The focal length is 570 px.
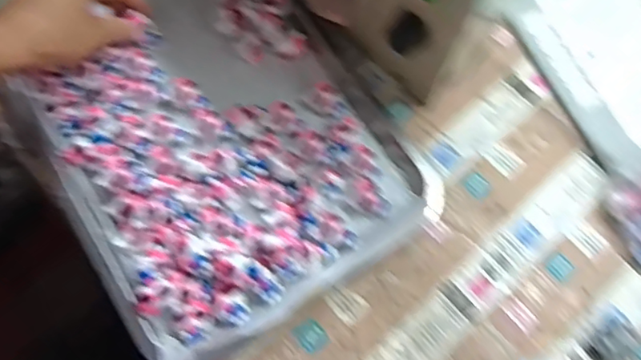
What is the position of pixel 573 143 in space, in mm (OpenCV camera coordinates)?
(228, -33, 504)

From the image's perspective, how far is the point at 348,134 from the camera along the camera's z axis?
0.47m

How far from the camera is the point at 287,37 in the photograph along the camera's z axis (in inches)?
19.99

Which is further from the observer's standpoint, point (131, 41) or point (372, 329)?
point (131, 41)

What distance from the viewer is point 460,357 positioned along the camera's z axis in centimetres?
43.3

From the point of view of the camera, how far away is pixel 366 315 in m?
0.44

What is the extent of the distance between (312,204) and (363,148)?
0.07 metres

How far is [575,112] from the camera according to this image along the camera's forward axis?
0.52 metres

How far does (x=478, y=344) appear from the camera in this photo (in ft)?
1.44

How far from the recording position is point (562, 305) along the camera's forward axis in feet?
1.50

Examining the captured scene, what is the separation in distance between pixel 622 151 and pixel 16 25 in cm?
49.1

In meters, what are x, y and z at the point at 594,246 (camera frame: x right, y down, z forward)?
(0.229, 0.055, 0.468)

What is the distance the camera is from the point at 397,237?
0.45 metres

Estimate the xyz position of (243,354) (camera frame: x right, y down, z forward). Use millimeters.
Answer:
(-56, 129, 428)

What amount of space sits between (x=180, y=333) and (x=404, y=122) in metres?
0.26

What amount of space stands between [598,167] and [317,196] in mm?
254

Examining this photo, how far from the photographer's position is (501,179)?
0.48m

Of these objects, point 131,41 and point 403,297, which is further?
point 131,41

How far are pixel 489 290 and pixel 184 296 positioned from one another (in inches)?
9.27

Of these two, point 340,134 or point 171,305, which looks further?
point 340,134

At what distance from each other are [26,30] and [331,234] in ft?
0.85
